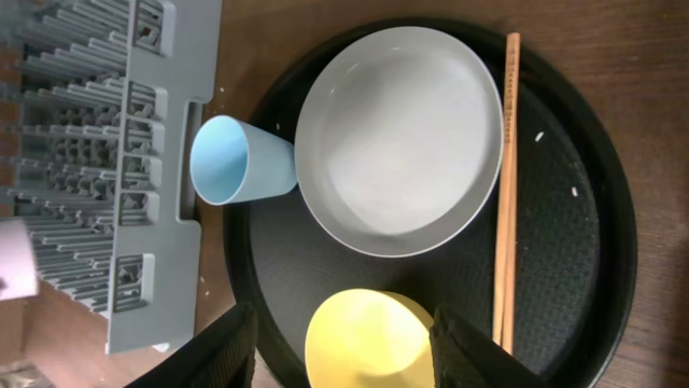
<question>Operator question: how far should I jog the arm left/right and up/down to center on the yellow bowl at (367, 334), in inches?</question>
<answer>0.9 inches to the right, 6.5 inches down</answer>
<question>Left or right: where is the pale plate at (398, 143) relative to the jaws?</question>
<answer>right</answer>
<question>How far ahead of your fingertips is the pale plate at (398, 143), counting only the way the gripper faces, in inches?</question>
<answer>8.7 inches</answer>
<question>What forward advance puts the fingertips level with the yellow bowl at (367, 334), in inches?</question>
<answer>6.0 inches</answer>
